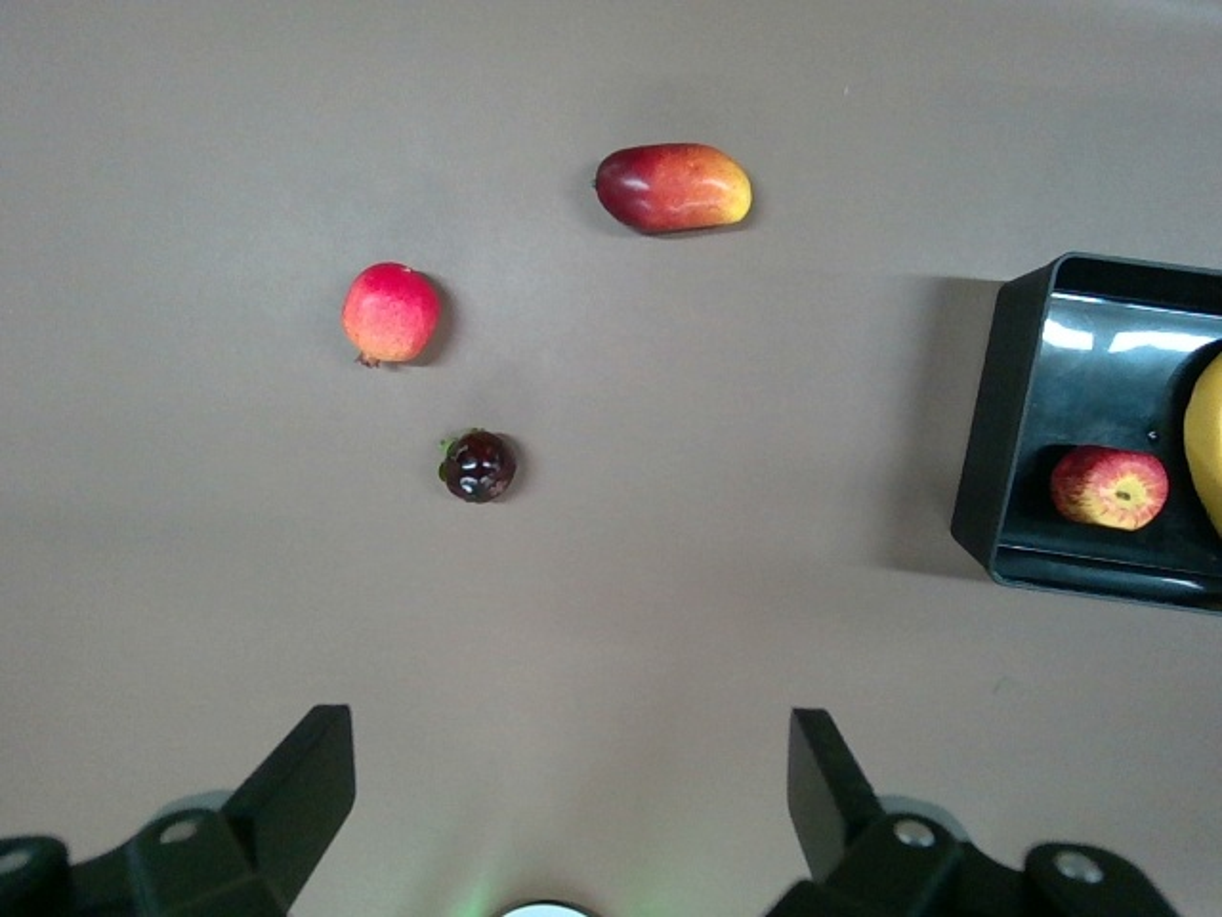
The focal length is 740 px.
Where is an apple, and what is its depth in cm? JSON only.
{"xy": [1110, 488], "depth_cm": 56.7}
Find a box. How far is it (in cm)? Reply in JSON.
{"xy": [997, 459], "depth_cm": 55.6}
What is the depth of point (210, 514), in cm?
67.7
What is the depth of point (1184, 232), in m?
0.596
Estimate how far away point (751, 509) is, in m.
0.648
